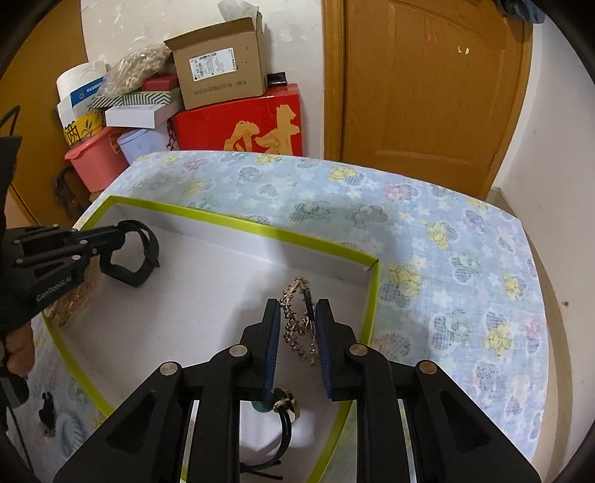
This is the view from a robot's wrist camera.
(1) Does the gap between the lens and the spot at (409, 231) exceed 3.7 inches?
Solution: yes
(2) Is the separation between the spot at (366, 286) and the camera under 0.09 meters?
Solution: no
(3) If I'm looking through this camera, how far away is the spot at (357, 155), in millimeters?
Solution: It's 813 millimeters away.
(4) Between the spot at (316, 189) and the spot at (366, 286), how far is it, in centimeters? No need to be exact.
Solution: Approximately 11 centimeters.
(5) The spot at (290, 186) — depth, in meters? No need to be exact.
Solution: I'd say 0.22 meters.
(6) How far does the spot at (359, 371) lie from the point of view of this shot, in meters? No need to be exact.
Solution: That's 0.07 meters.
